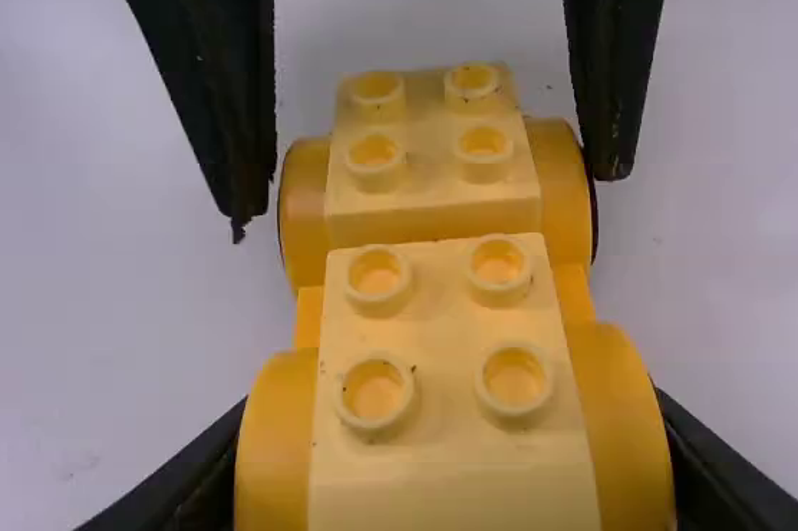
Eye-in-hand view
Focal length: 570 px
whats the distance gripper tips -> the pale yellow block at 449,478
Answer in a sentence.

The distance from the fingertips to the pale yellow block at 449,478 is 3.0 centimeters.

